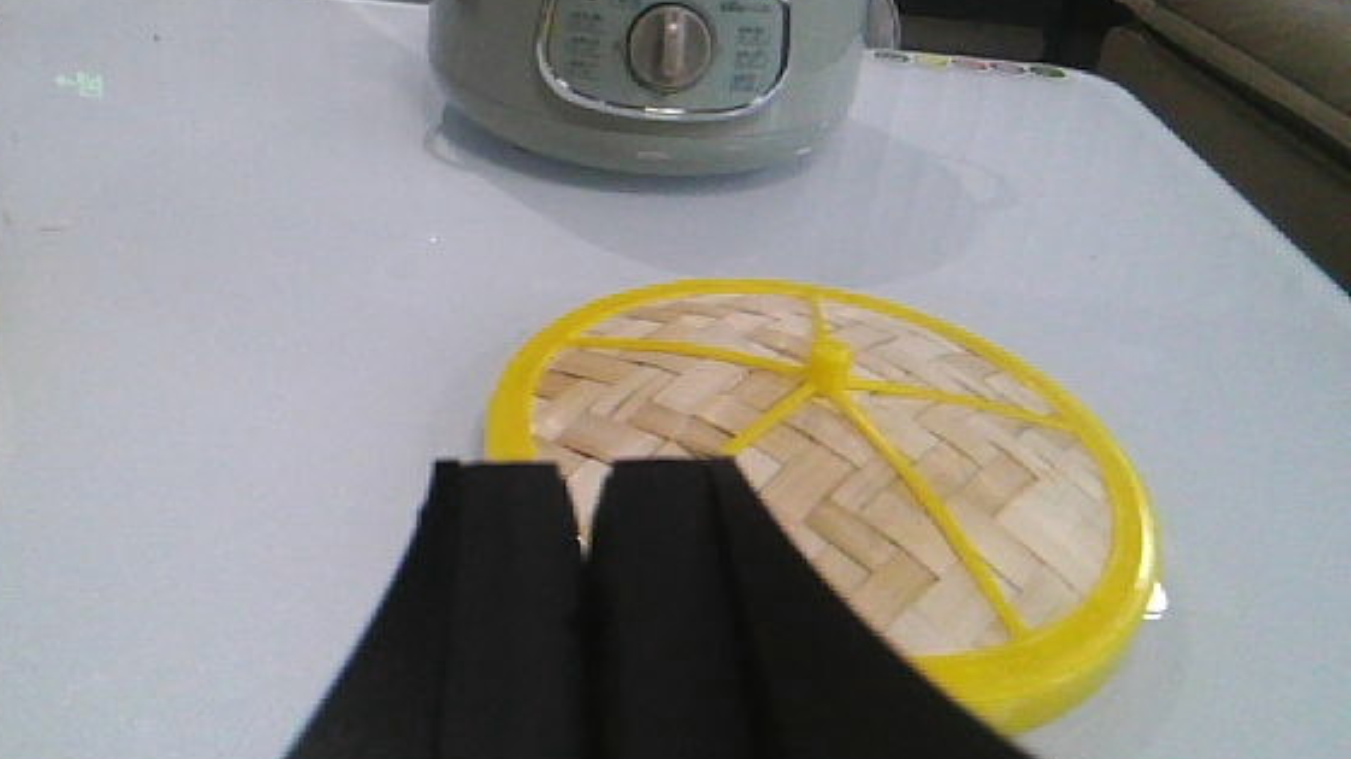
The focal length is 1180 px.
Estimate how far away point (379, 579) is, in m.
0.352
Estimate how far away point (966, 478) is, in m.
0.371
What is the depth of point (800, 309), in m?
0.465
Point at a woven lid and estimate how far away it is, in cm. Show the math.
Location: (942, 483)
Endpoints: (551, 326), (1144, 604)
Size in the image = √((1144 − 551)² + (604 − 326)²) = 655 px
Real size ≈ 21.5 cm
Depth = focal length × real size ÷ size in the image = 1180 × 21.5 ÷ 655 = 38.7 cm
